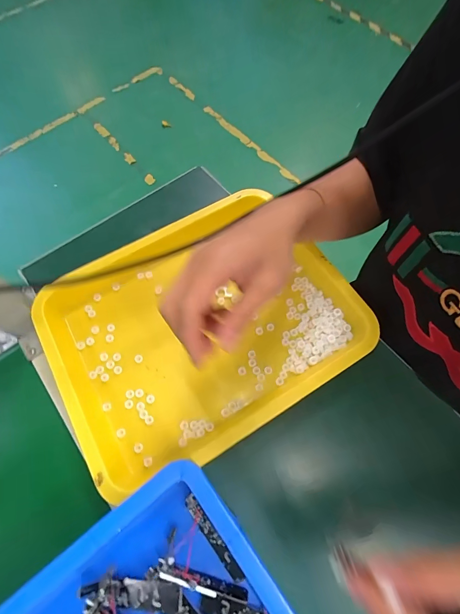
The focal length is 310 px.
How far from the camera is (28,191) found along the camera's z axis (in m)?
1.57

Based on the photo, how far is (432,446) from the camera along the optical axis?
36.9 centimetres

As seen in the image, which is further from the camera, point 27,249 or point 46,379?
point 27,249

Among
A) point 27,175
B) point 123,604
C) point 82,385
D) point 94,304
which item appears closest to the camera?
point 123,604

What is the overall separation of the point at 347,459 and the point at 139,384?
0.904 ft

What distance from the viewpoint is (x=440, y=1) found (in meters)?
1.85

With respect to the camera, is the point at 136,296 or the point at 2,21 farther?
the point at 2,21

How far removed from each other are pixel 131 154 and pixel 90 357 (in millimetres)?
1527

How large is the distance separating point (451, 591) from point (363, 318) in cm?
23.9

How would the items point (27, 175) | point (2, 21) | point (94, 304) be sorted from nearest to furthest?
point (94, 304) → point (27, 175) → point (2, 21)

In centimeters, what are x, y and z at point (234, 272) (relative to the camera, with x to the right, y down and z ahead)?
(0.3, -2.4, 21.8)

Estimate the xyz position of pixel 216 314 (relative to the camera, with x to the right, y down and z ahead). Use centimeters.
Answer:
(-0.9, 0.5, 22.3)

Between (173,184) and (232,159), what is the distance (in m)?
1.12

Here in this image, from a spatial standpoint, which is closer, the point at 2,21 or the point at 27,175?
the point at 27,175

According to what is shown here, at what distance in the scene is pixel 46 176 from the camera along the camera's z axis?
1.54 meters

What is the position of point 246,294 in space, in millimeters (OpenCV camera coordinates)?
(12, -9, 224)

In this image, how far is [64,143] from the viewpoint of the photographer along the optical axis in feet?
5.16

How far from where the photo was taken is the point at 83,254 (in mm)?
462

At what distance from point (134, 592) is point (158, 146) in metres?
1.78

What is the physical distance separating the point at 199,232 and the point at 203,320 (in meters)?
0.21

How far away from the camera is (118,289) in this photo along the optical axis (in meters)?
0.40

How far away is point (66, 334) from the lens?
0.38 metres

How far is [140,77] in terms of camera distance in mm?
1851
